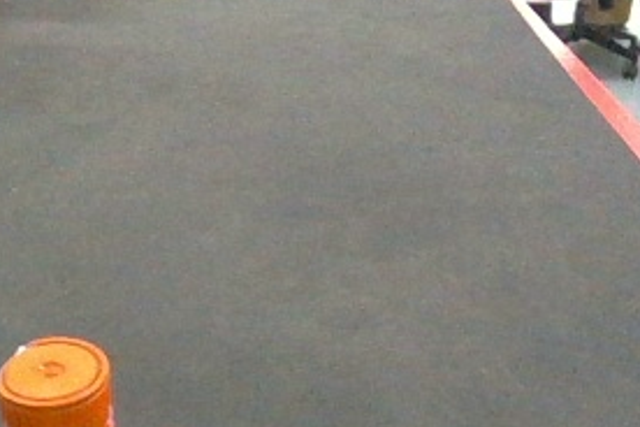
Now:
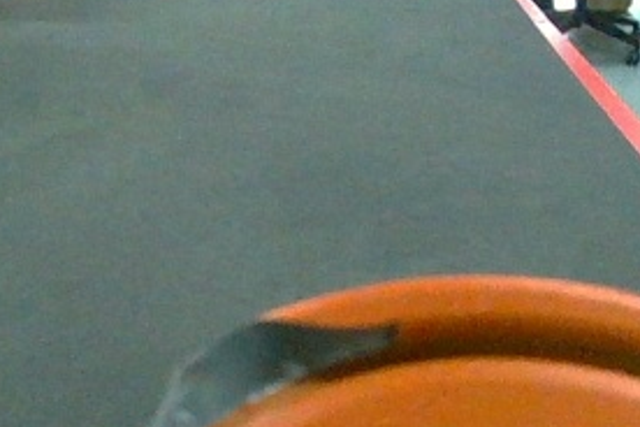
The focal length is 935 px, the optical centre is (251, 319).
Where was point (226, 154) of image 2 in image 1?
[228, 148]
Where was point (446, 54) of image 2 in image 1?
[446, 57]
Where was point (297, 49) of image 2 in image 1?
[299, 51]
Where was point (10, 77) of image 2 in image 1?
[15, 74]
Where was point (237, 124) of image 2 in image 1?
[240, 120]
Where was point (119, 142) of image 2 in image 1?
[123, 136]
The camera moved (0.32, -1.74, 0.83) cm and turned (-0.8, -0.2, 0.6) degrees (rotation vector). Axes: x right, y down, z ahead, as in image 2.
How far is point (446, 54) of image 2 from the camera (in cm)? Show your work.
In image 1: (446, 57)
Lens distortion: small
Without the rotation = (446, 57) rotated by (0.8, 0.2, -0.6) degrees = (447, 41)
Disparity in y = 41 - 54 = -13 px
Pixels from centre = 41 - 319 = -278 px
Depth = (focal length * move down - pixels from centre * move ahead) / disparity = (935 * (-1.74) - (-278) * 0.83) / (-13) = (-1626.9 - (-230.74)) / (-13) = -1396.16 / (-13) = 107.4 cm
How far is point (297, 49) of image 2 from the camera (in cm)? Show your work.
In image 1: (299, 51)
Lens distortion: small
Without the rotation = (299, 51) rotated by (0.8, 0.2, -0.6) degrees = (300, 36)
Disparity in y = 36 - 49 = -13 px
Pixels from centre = 36 - 319 = -283 px
Depth = (focal length * move down - pixels from centre * move ahead) / disparity = (935 * (-1.74) - (-283) * 0.83) / (-13) = (-1626.9 - (-234.89)) / (-13) = -1392.01 / (-13) = 107.1 cm
